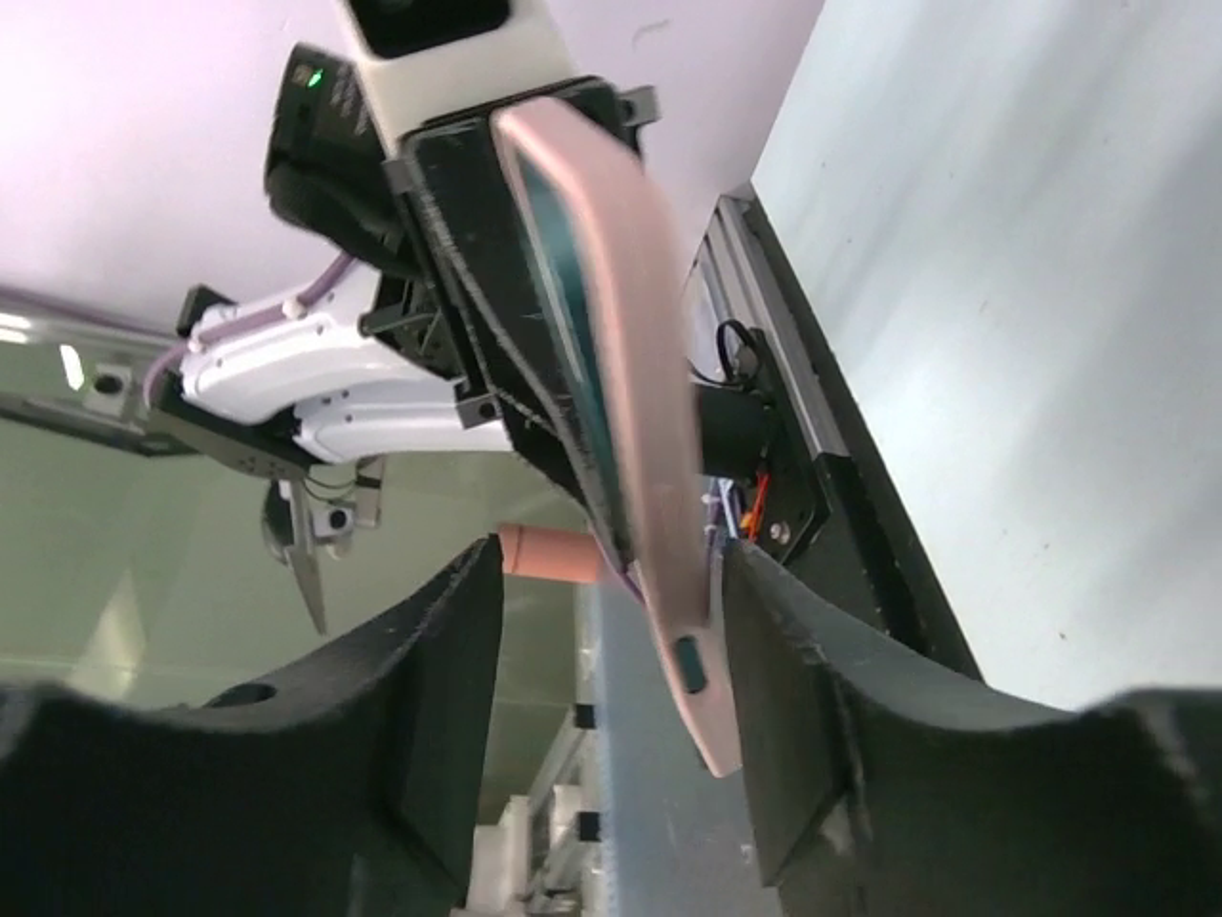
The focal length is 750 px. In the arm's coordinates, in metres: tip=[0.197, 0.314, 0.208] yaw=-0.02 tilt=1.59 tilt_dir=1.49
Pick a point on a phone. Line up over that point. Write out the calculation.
Phone: pixel (596, 218)
Where the gripper would land: right of the picture
Gap right in the picture ≈ 0.060 m (measured in the arm's xy plane; from this camera angle, the point appears left of the landing spot)
Gap up in the picture ≈ 0.016 m
Picture right, in the arm's axes = (cos(yaw), sin(yaw)) = (cos(-0.02), sin(-0.02)) = (1.000, -0.020)
Picture up, in the arm's axes = (-sin(yaw), cos(yaw)) = (0.020, 1.000)
Move = gap right × picture right + gap up × picture up = 0.060 × (1.000, -0.020) + 0.016 × (0.020, 1.000) = (0.060, 0.015) m
New position = tip + move = (0.197, 0.314) + (0.060, 0.015) = (0.257, 0.329) m
Length of the move = √(0.060² + 0.015²) = 0.062 m
Lined up before moving (within 0.02 m)? 0.062 ≥ 0.02, so no
